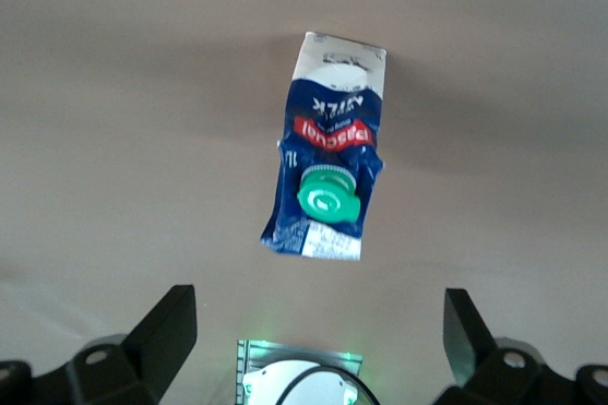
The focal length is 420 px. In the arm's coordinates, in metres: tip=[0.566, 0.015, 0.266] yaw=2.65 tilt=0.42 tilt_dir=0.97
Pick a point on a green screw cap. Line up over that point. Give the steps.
Green screw cap: pixel (329, 200)
Where the gripper would land: (336, 186)
Offset right in the picture ≈ -0.004 m
Offset up in the picture ≈ -0.010 m
Picture right, in the arm's axes = (cos(yaw), sin(yaw)) = (cos(2.65), sin(2.65)) = (-0.882, 0.472)
Picture up, in the arm's axes = (-sin(yaw), cos(yaw)) = (-0.472, -0.882)
Move = offset right × picture right + offset up × picture up = -0.004 × (-0.882, 0.472) + (-0.010) × (-0.472, -0.882) = (0.008, 0.007) m
New position = tip + move = (0.566, 0.015) + (0.008, 0.007) = (0.574, 0.022) m
Length of the move = √(0.008² + 0.007²) = 0.011 m
Lined up already (within 0.02 m)? 0.011 < 0.02, so yes
